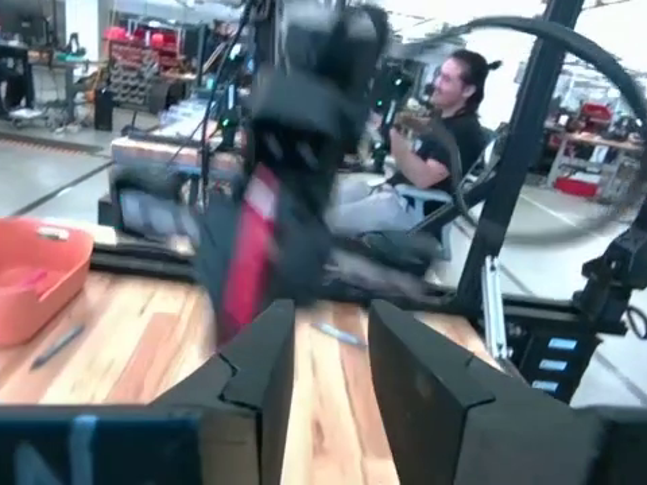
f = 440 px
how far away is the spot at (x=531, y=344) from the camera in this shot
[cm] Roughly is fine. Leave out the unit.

75

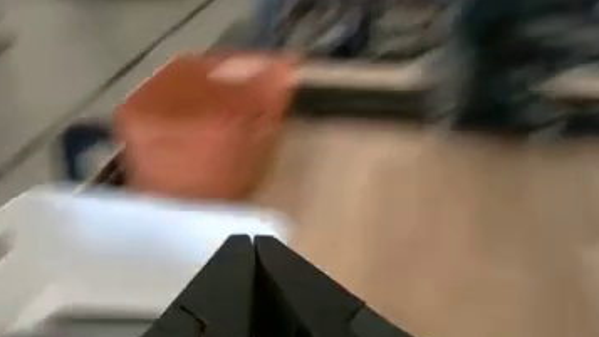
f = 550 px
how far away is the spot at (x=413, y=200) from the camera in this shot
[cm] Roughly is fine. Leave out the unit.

52

